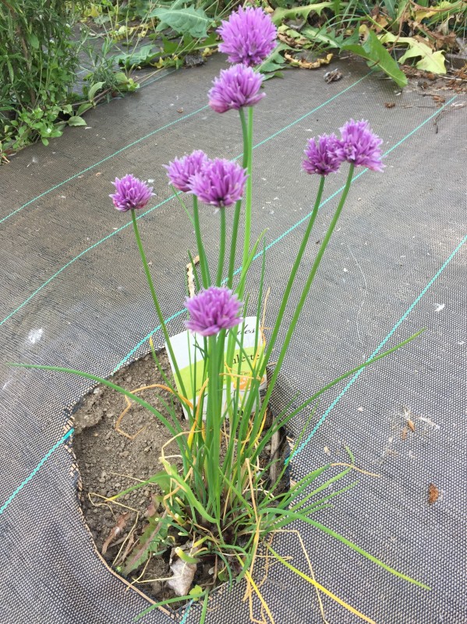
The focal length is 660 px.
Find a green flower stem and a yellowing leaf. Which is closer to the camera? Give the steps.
Green flower stem: pixel (305, 295), depth: about 41.4 cm
Yellowing leaf: pixel (419, 51), depth: about 100.4 cm
Comparison: 41.4 < 100.4
Closer to the camera: green flower stem
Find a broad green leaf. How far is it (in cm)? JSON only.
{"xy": [378, 58], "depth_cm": 97.1}
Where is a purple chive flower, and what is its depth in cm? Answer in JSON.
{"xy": [248, 36], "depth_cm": 37.0}
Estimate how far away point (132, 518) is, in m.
0.518
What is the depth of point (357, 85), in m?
0.986
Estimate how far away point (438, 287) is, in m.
0.660
